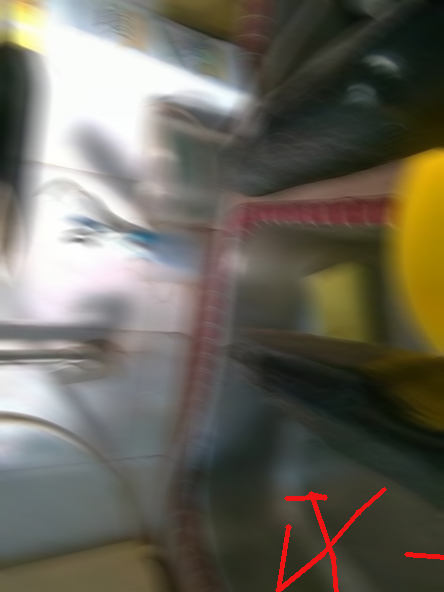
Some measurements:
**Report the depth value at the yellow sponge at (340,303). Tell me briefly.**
About 42.6 centimeters from the camera.

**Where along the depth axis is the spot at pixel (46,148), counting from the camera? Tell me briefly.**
Close to 41.9 centimeters.

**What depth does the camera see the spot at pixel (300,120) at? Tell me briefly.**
It's 6.4 centimeters away.

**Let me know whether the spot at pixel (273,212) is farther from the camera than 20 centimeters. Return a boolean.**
True

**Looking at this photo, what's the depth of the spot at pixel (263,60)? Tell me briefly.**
Roughly 39.9 centimeters from the viewpoint.

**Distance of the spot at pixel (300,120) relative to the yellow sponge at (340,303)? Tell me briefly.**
Roughly 38.5 centimeters.

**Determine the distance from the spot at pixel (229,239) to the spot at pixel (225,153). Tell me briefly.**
About 8.9 centimeters, straight-line.

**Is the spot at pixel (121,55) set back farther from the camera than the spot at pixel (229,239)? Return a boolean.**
False

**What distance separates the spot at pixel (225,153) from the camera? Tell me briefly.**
I'd estimate 37.8 centimeters.

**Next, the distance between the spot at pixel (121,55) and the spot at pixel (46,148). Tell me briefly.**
It comes to 14.2 centimeters.

